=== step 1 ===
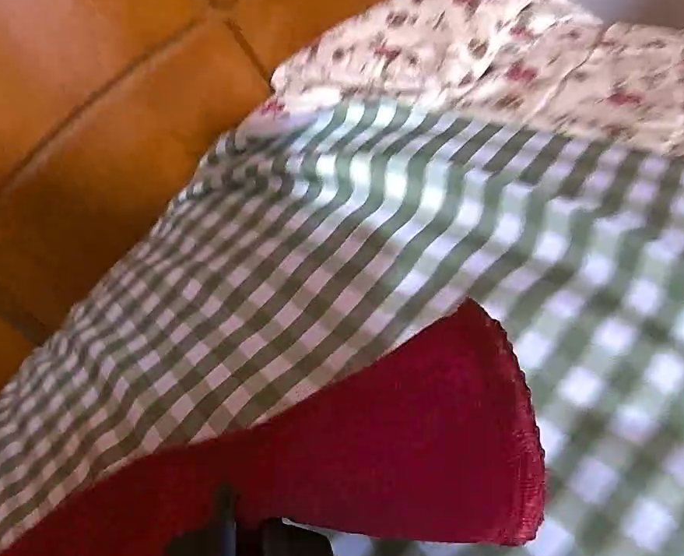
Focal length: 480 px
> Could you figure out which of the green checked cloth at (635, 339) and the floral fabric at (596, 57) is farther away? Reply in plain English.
The floral fabric is the farther one.
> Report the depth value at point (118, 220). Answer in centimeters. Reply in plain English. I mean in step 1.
About 48.0 cm from the camera.
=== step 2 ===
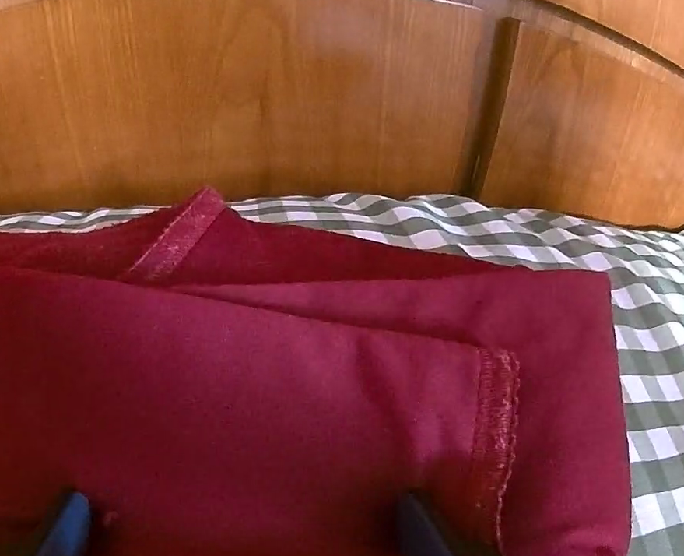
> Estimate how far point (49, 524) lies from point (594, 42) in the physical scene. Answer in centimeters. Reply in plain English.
~39.3 cm
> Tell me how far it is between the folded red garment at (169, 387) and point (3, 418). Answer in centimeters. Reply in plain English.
They're about 4.6 cm apart.
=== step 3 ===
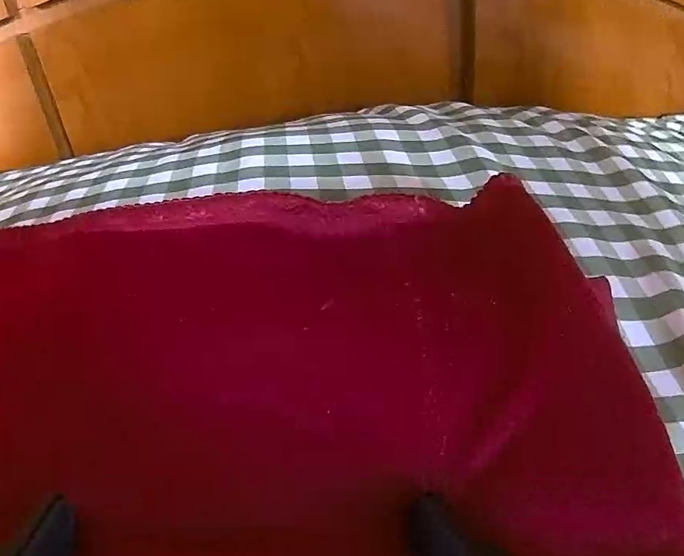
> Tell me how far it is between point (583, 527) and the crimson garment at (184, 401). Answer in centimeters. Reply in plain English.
Looks like 11.2 cm.
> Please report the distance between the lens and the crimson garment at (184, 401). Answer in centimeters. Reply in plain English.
12.5 cm from the camera.
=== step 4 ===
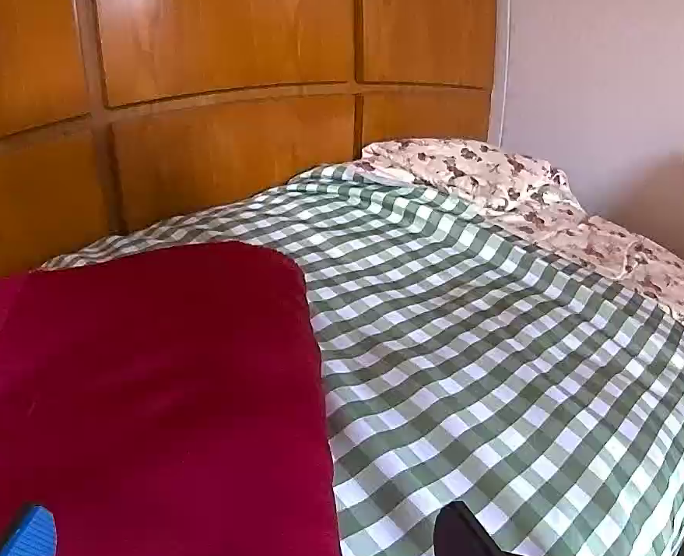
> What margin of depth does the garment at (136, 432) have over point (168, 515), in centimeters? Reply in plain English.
Around 3.1 cm deeper.
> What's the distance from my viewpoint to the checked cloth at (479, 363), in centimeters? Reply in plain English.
Around 33.5 cm.
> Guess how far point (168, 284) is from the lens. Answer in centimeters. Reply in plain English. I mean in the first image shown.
About 36.4 cm from the camera.
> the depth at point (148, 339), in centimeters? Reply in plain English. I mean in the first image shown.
Close to 32.7 cm.
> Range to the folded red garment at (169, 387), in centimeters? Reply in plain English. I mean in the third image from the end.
That's 11.0 cm.
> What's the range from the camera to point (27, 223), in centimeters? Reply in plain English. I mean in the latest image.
45.8 cm.
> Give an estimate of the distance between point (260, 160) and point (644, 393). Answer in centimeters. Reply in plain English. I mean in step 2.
Close to 25.8 cm.
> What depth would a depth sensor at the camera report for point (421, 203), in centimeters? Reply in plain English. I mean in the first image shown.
Somewhere near 30.1 cm.
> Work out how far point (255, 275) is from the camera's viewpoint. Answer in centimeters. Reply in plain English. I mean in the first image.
Looks like 32.9 cm.
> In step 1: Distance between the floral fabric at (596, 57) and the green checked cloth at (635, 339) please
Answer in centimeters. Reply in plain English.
My estimate is 30.3 cm.
